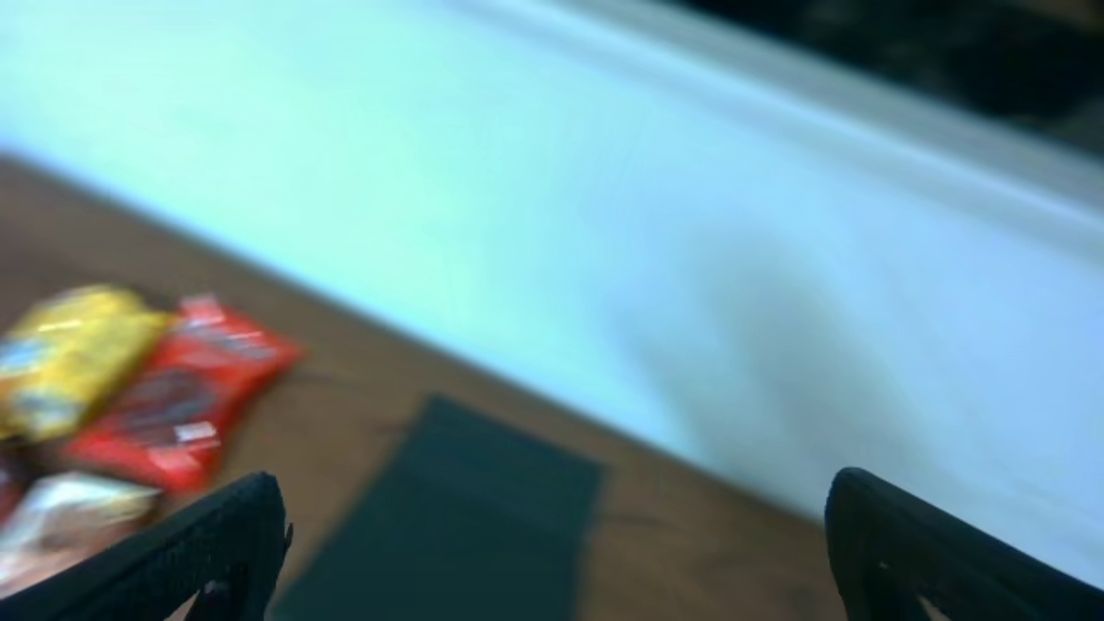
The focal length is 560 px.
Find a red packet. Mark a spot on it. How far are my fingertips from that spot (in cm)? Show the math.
Where the fingertips would meet: at (545, 512), depth ≈ 9.5 cm
Red packet: at (156, 440), depth ≈ 47.6 cm
Ahead = object depth − fingertip depth = 47.6 − 9.5 = 38.1 cm
Right of the fingertips ≈ -33.5 cm
Down from the fingertips ≈ 8.0 cm
Total distance = √(ahead² + right² + down²) = √(38.1² + (-33.5)² + 8.0²) = 51.4 cm
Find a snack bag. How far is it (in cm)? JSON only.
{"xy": [87, 335], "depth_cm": 51.2}
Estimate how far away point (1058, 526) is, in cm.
47.0
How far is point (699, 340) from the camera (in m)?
0.488
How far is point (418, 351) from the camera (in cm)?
60.8
